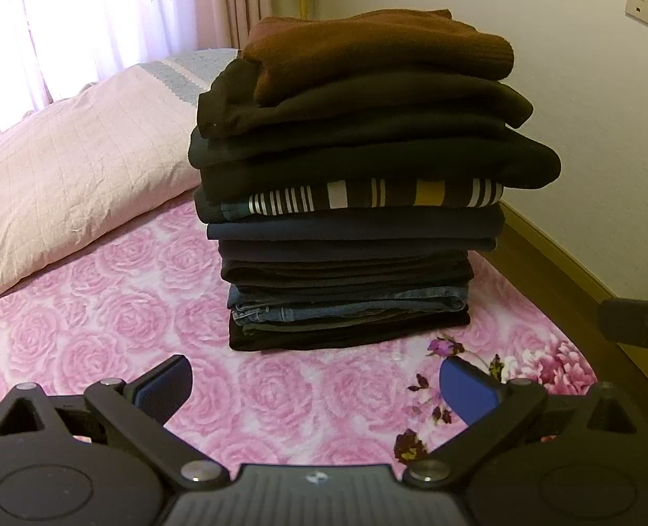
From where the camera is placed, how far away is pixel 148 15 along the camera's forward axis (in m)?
1.368

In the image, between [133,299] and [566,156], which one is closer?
[133,299]

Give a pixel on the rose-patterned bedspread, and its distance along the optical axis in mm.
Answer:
(125, 307), 570 mm

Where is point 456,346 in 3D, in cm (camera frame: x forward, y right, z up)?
(52.4, 18.9, -11.8)

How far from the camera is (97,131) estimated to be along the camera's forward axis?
0.778m

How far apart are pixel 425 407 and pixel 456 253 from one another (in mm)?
198

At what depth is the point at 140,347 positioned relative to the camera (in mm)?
523

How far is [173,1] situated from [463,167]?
1724 mm

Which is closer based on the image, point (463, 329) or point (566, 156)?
point (463, 329)

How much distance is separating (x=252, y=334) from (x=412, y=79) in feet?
1.231

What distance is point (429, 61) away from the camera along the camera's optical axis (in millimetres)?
300

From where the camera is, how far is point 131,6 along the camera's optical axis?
1.282m

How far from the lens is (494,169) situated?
357 mm

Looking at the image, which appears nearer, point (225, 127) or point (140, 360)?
point (225, 127)

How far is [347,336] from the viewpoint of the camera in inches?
20.56

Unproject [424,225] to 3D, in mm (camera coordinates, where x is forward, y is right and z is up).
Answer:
(414, 110, 41)

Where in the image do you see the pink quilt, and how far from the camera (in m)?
[42, 193], 0.634 m

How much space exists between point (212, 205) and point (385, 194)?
0.179 metres

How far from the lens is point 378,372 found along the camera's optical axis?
0.501 m
